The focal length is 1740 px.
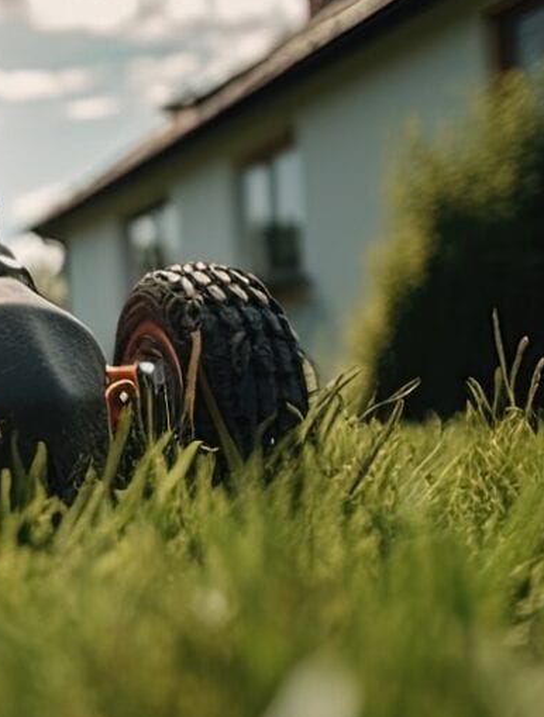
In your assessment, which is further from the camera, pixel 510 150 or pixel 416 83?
pixel 416 83

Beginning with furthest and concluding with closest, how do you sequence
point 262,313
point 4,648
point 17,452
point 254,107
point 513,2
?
point 254,107 → point 513,2 → point 262,313 → point 17,452 → point 4,648

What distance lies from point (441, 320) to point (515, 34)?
4964mm

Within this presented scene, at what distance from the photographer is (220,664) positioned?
3.80ft

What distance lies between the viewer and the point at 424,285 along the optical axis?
9047 millimetres

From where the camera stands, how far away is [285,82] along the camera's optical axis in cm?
1609

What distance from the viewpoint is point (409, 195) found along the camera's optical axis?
9.51m

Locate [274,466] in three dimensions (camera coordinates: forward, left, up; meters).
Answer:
(2.87, 0.00, -0.18)

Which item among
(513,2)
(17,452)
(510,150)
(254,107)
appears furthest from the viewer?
(254,107)

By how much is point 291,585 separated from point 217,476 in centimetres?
190

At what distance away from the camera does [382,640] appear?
3.97 ft

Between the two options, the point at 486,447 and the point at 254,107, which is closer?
the point at 486,447

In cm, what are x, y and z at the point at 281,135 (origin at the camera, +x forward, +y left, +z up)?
(1742, -9, 221)

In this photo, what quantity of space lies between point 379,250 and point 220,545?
325 inches

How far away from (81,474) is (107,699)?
58.5 inches

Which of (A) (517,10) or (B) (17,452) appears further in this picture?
(A) (517,10)

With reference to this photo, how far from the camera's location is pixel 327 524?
212 centimetres

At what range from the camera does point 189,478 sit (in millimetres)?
3002

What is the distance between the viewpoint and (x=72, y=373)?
2616mm

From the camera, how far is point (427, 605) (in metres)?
1.31

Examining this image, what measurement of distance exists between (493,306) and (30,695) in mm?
7645

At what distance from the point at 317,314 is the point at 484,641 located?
14.8m

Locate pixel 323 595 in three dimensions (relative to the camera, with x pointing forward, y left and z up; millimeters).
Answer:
(1356, -40, -185)
